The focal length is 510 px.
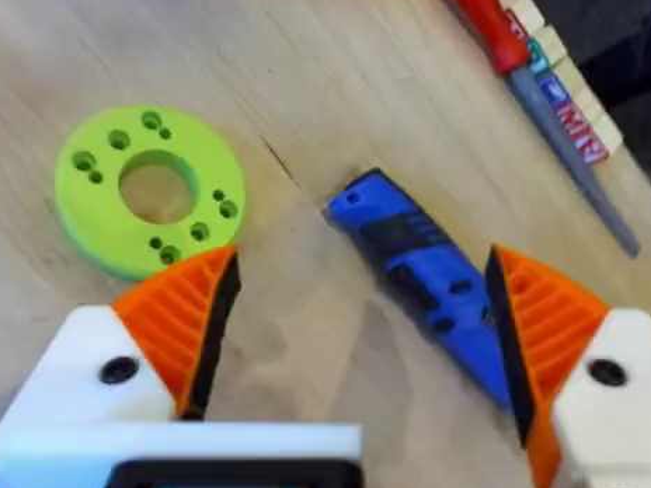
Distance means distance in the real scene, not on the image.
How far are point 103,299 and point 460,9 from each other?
1.143 ft

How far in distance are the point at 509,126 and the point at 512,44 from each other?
6.5 cm

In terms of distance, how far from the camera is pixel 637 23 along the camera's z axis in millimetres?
2361

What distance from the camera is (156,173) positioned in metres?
0.27

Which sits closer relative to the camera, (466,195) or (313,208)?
(313,208)

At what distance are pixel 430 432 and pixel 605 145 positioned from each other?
281mm

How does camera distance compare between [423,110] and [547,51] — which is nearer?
[423,110]

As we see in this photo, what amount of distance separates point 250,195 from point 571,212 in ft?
0.92

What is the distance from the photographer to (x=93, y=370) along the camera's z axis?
0.501 feet

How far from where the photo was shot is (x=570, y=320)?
161 mm

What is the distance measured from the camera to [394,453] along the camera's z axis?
0.983 ft

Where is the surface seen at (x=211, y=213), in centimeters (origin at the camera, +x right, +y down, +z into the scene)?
(-5.7, -1.5, 26.1)

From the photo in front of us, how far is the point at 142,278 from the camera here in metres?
0.25

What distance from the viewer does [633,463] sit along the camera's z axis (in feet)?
0.36

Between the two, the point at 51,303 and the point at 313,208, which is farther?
the point at 313,208

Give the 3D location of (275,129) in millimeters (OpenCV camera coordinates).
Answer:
(-30, -69, 309)

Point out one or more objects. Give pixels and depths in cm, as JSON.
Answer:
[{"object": "blue screwdriver", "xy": [424, 276], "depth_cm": 29.5}, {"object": "green disc", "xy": [148, 188], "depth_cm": 26.5}]

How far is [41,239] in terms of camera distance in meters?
0.24
